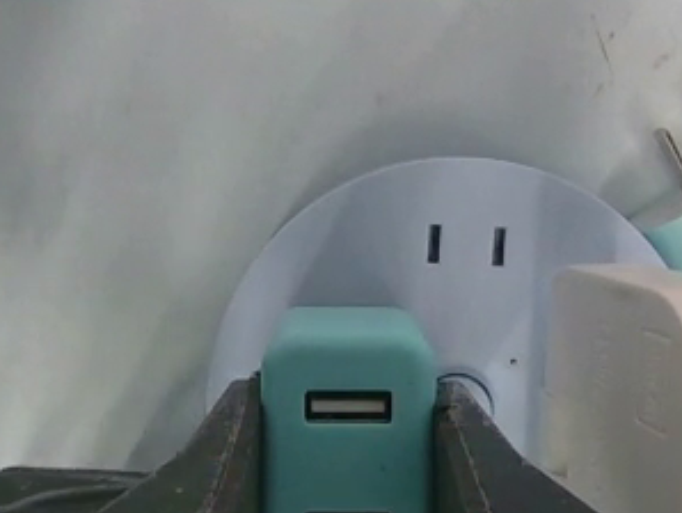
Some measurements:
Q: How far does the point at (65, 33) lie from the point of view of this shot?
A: Close to 20.1 centimetres.
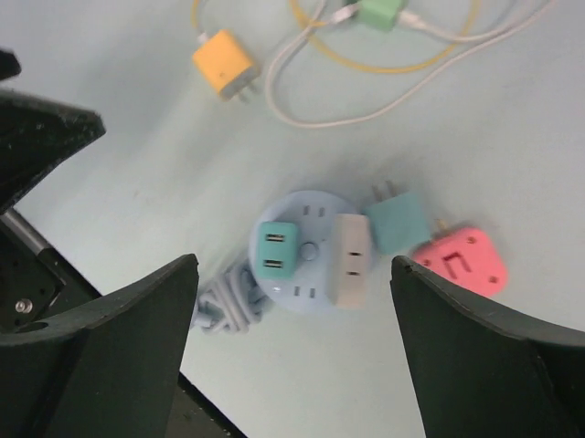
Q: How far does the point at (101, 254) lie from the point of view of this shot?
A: Close to 34.4 centimetres.
